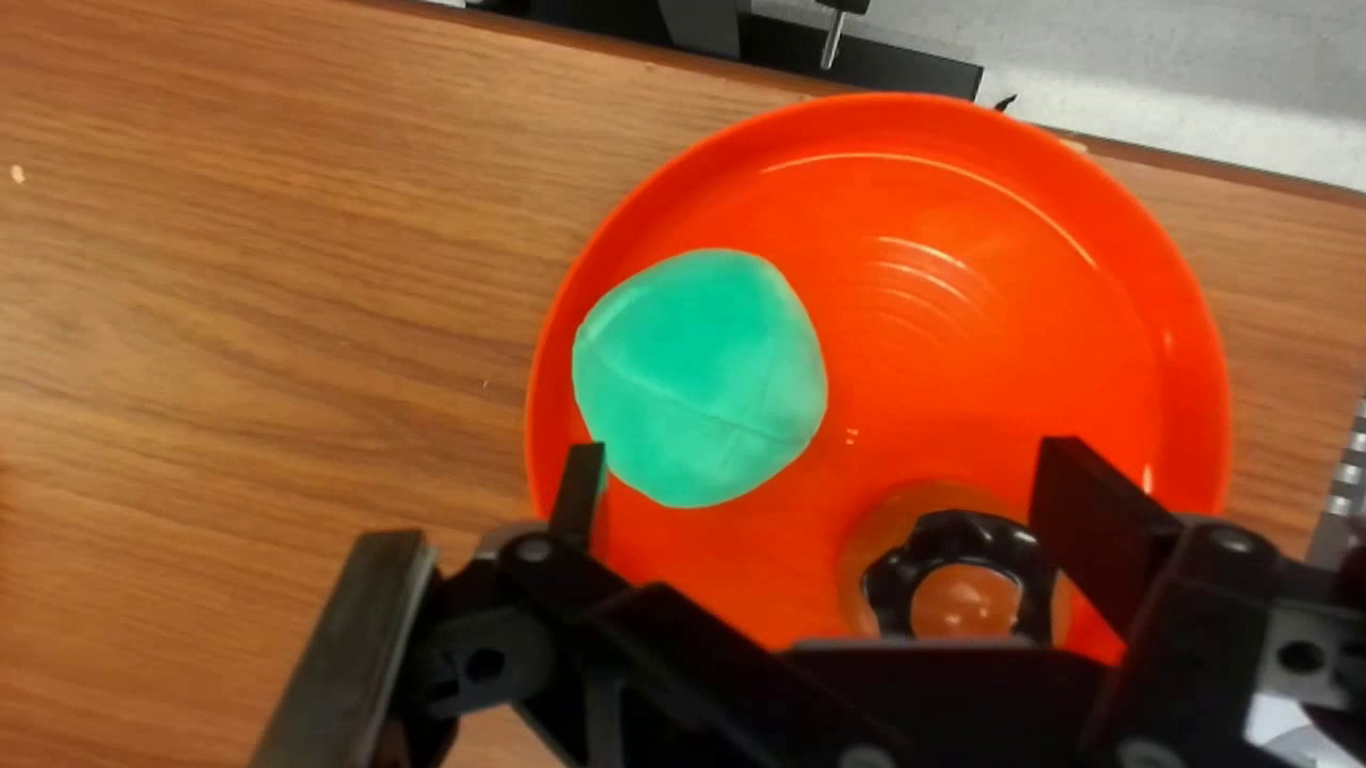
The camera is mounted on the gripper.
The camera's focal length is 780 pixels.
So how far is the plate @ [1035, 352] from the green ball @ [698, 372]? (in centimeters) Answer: My estimate is 10.4 centimeters.
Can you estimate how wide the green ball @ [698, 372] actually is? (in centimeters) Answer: Close to 5.9 centimeters.
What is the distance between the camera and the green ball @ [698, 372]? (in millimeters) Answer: About 182 millimeters.
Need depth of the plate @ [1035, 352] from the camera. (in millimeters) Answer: Somewhere near 222 millimeters.
